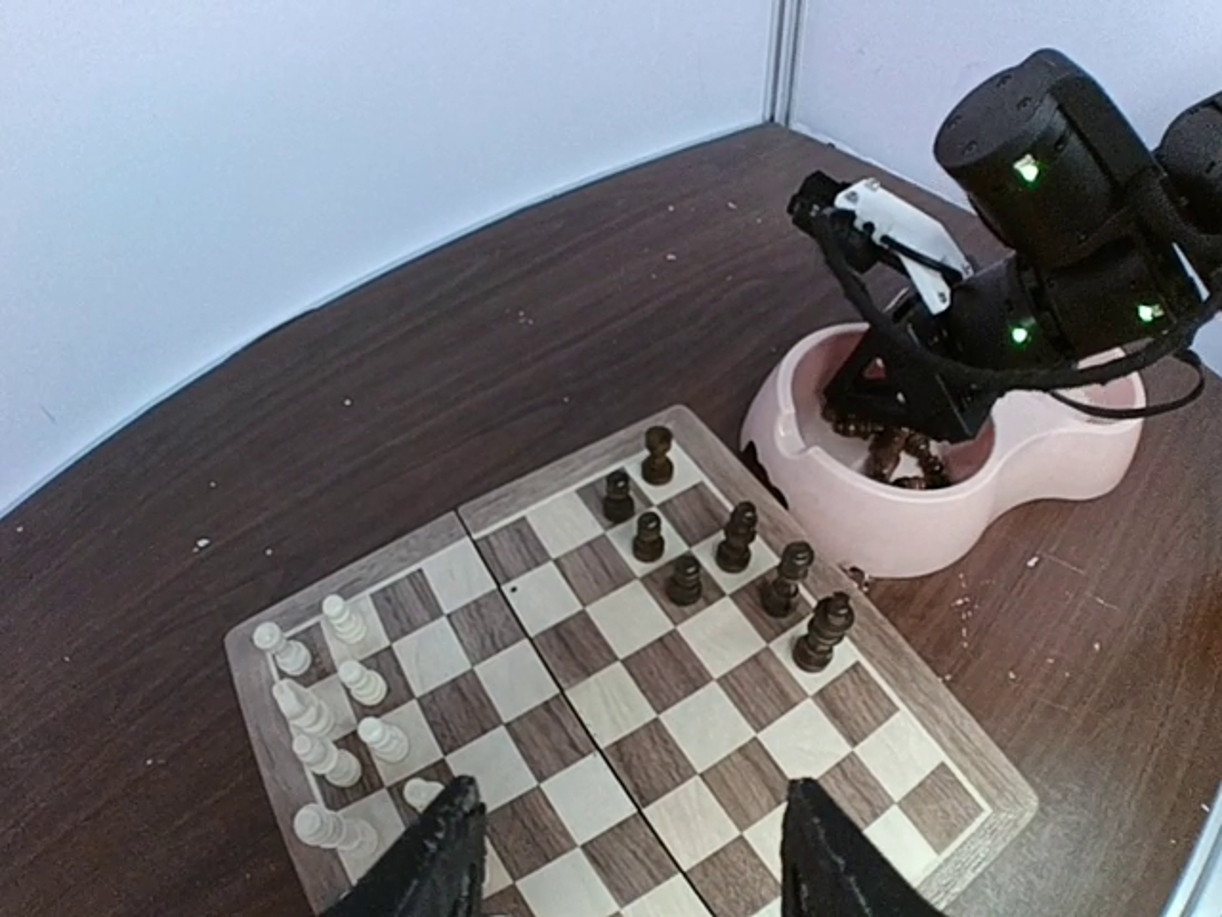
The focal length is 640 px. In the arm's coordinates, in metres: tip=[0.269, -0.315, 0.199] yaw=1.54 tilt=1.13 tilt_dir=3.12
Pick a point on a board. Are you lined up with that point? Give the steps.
Board: pixel (631, 726)
Going straight down, the gripper lands at: (644, 882)
Error right in the image ≈ -0.005 m
Error up in the image ≈ 0.066 m
Image right, in the arm's axes = (cos(yaw), sin(yaw)) = (cos(1.54), sin(1.54)) = (0.031, 1.000)
Image up, in the arm's axes = (-sin(yaw), cos(yaw)) = (-1.000, 0.031)
Move = error right · image right + error up · image up = -0.005 · (0.031, 1.000) + 0.066 · (-1.000, 0.031) = (-0.066, -0.003) m
Target = tip + move = (0.269, -0.315) + (-0.066, -0.003) = (0.203, -0.318) m
Length of the move = √((-0.066)² + (-0.003)²) = 0.066 m
Lined up (within 0.02 m)? 0.066 ≥ 0.02, so no
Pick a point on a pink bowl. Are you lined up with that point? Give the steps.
Pink bowl: pixel (1037, 449)
Going straight down, the gripper lands at: (644, 882)
Error right in the image ≈ 0.230 m
Error up in the image ≈ 0.200 m
Image right, in the arm's axes = (cos(yaw), sin(yaw)) = (cos(1.54), sin(1.54)) = (0.031, 1.000)
Image up, in the arm's axes = (-sin(yaw), cos(yaw)) = (-1.000, 0.031)
Move = error right · image right + error up · image up = 0.230 · (0.031, 1.000) + 0.200 · (-1.000, 0.031) = (-0.193, 0.236) m
Target = tip + move = (0.269, -0.315) + (-0.193, 0.236) = (0.076, -0.079) m
Length of the move = √((-0.193)² + 0.236²) = 0.305 m
Lined up (within 0.02 m)? 0.305 ≥ 0.02, so no
